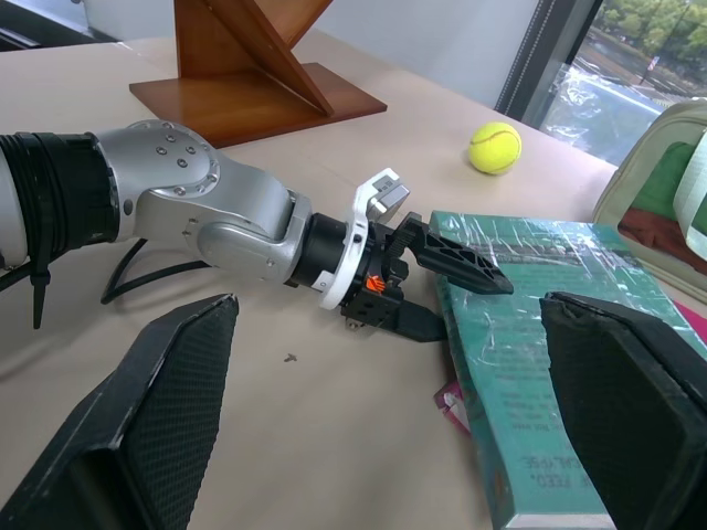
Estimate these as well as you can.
Prompt: Tell me the distance from the camera to the point at (209, 18). Don't use digits.
Response: Fifty-two centimetres.

Prompt: Check if the point at (265, 315) is closer to camera than the point at (313, 119). (Y/N)
Response: Y.

Prompt: Say the depth of the point at (507, 21). Don't use digits.
Response: Eighty centimetres.

Prompt: How far off is the point at (287, 470) from whoever took this picture? Don't use digits.
Response: Twenty-four centimetres.

Prompt: Does the point at (257, 66) or the point at (485, 239) sit farther from the camera?
Response: The point at (257, 66).

Prompt: What's the 3D distance the point at (287, 470) to the point at (257, 66)? Don't use digits.
Response: Fifty-four centimetres.

Prompt: If I drew a straight line from the point at (209, 18) to the point at (265, 315), how long would it be? Don't use digits.
Response: Forty-one centimetres.

